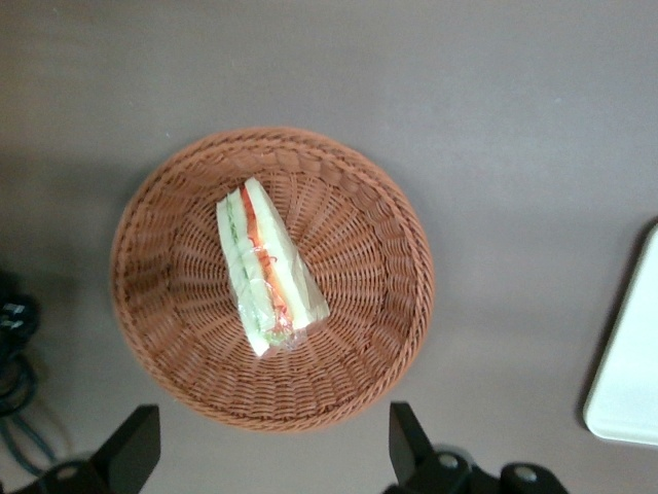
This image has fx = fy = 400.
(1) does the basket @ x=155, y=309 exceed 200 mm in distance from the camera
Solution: Yes
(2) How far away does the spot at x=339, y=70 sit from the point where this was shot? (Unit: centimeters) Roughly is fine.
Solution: About 36 cm
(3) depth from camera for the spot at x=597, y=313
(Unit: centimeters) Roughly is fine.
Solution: About 43 cm
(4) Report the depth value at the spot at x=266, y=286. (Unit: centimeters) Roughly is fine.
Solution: About 30 cm
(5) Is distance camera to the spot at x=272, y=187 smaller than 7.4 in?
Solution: No
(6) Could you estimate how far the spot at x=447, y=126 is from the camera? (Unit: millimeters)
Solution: About 378 mm
